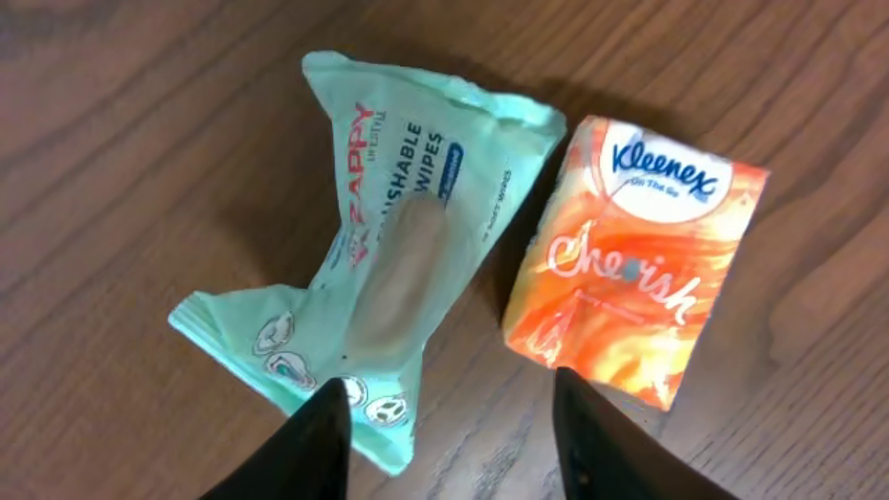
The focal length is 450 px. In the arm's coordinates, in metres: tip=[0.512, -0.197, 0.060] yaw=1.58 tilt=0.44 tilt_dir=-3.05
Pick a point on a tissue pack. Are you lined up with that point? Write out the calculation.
Tissue pack: pixel (632, 257)
Spot straight below the gripper: (448, 346)
Error right in the picture: about 0.055 m
Error up in the picture: about 0.032 m
Picture right, in the arm's axes = (cos(yaw), sin(yaw)) = (cos(1.58), sin(1.58)) = (-0.009, 1.000)
Picture up, in the arm's axes = (-sin(yaw), cos(yaw)) = (-1.000, -0.009)
Move = error right * picture right + error up * picture up = 0.055 * (-0.009, 1.000) + 0.032 * (-1.000, -0.009) = (-0.032, 0.055) m
Target = tip + move = (0.512, -0.197) + (-0.032, 0.055) = (0.480, -0.142) m
Distance to move = sqrt((-0.032)^2 + 0.055^2) = 0.064 m
Lined up (within 0.02 m)? 0.064 >= 0.02, so no
